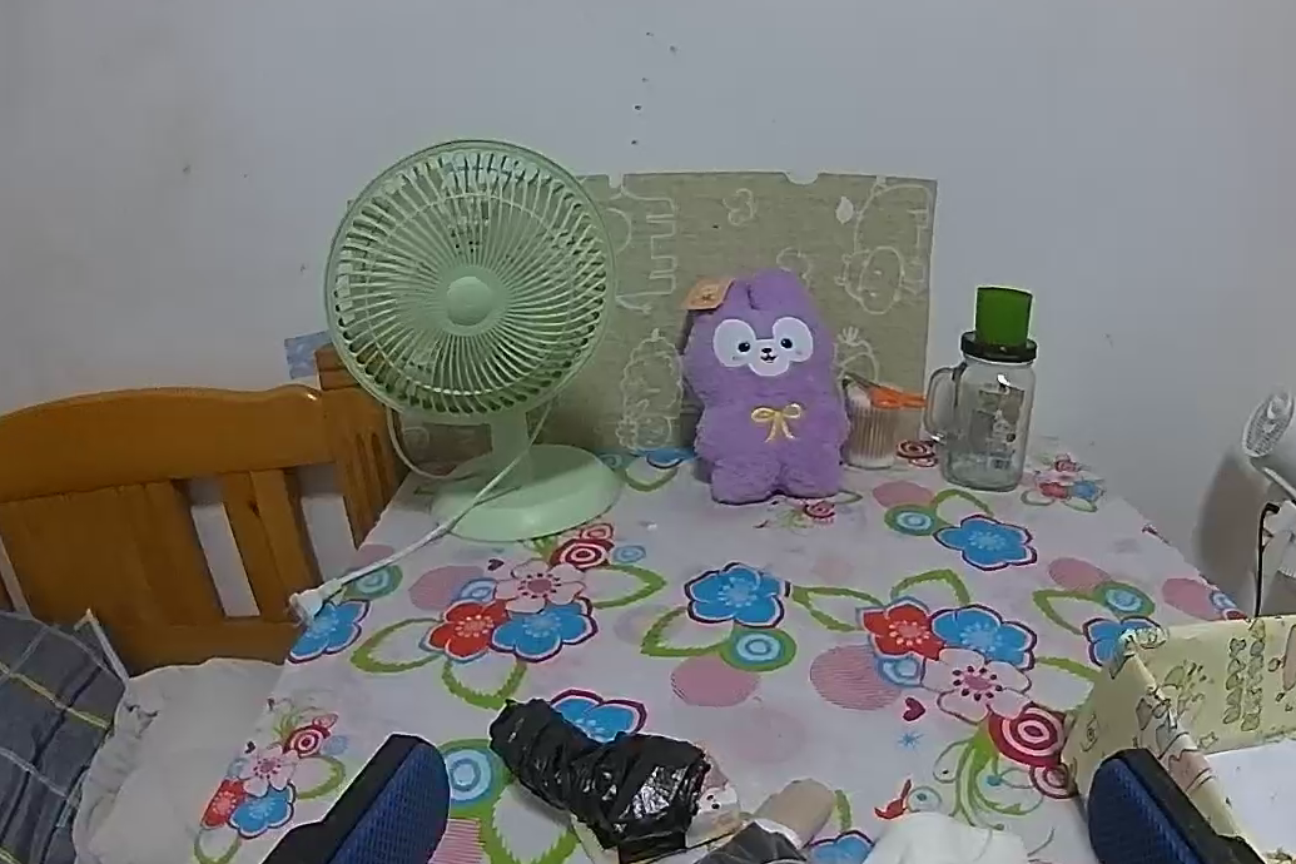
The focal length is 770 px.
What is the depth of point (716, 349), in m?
0.69
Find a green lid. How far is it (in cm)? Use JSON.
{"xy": [1003, 311], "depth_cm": 65.3}
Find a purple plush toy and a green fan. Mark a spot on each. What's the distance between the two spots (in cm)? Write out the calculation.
Purple plush toy: pixel (759, 356), depth ≈ 67.9 cm
Green fan: pixel (467, 271), depth ≈ 48.2 cm
Gap across the image ≈ 20.0 cm
Depth gap = 67.9 - 48.2 = 19.7 cm
Straight-line distance = √(gap across the image² + depth gap²) = √(20.0² + 19.7²) = 28.1 cm
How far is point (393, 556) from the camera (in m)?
0.59
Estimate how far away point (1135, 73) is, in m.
0.68
